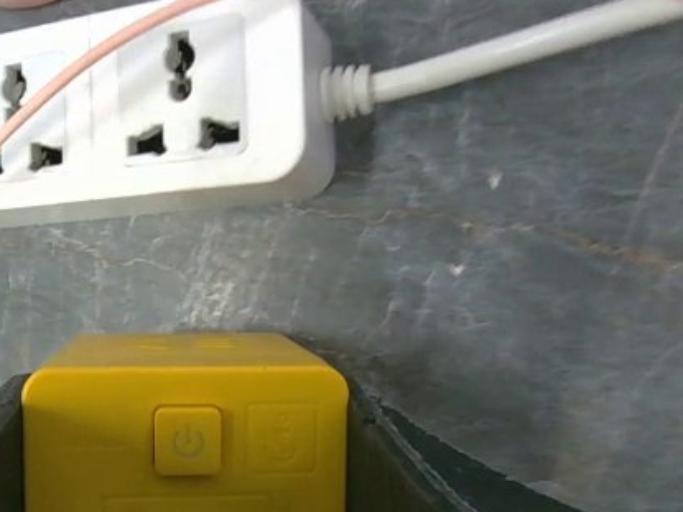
How far is the spot at (232, 17) from me, looking through this camera?
17.3 cm
Quick one: the spot at (287, 170) or the spot at (288, 423), which is farther out from the camera?
The spot at (287, 170)
Compute the depth of the spot at (583, 50) in camera coordinates.
18.8 cm
